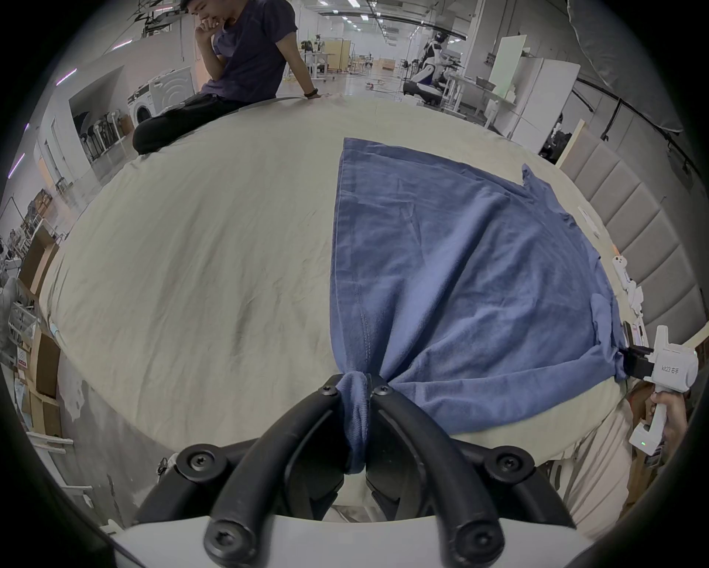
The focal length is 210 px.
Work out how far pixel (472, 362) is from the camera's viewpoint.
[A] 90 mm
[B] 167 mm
B
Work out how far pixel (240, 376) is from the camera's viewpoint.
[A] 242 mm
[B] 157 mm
B
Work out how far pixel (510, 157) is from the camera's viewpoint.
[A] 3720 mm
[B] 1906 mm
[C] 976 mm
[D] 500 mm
D
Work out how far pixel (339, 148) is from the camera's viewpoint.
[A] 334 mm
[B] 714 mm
A
